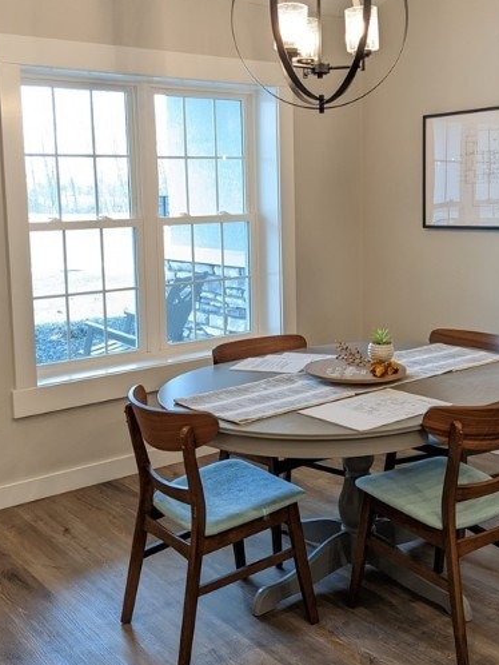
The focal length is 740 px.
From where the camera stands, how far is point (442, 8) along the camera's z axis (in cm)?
378

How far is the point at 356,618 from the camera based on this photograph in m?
2.46

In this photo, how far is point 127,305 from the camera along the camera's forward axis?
384cm

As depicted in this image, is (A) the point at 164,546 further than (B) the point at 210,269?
No

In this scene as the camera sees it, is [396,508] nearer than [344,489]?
Yes

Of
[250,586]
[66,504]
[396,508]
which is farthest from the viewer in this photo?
[66,504]

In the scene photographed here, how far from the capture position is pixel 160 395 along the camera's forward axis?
2.48 m

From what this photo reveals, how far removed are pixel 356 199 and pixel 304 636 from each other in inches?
109

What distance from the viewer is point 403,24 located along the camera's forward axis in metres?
3.97

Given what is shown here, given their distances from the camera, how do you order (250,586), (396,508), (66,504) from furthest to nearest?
1. (66,504)
2. (250,586)
3. (396,508)

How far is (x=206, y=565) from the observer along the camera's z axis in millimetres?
2850

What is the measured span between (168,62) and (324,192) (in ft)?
4.02

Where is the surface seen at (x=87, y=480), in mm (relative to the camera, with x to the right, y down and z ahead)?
(-777, 702, 3667)

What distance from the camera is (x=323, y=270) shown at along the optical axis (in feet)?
14.4

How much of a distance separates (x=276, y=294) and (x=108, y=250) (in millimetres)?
1025

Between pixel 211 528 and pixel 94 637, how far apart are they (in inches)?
24.3

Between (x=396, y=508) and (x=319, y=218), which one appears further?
(x=319, y=218)

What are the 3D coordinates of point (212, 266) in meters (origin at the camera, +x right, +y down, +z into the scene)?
(-0.20, -0.37, 4.13)

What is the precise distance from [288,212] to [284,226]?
8cm

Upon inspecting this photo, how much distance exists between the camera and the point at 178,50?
3.64m

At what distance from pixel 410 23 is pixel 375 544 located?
287 centimetres

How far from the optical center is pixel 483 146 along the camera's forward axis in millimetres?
3682

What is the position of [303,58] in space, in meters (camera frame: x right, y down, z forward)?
(0.16, -0.83, 2.16)
